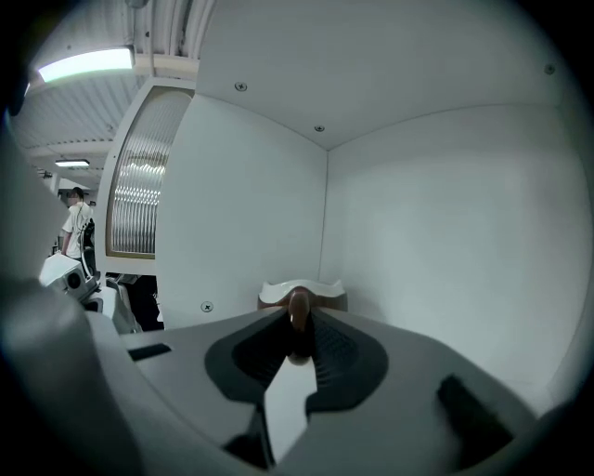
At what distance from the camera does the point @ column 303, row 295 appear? 11.1 centimeters
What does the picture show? Your gripper is facing into a plain white cabinet with a brown and white object at its fingertips, and a ribbed-glass door and a person in a room are visible to the left.
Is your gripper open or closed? It looks mostly closed, with the fingertips close together.
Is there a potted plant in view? No, there is no potted plant in view.
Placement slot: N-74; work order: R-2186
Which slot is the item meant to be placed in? Slot N-74
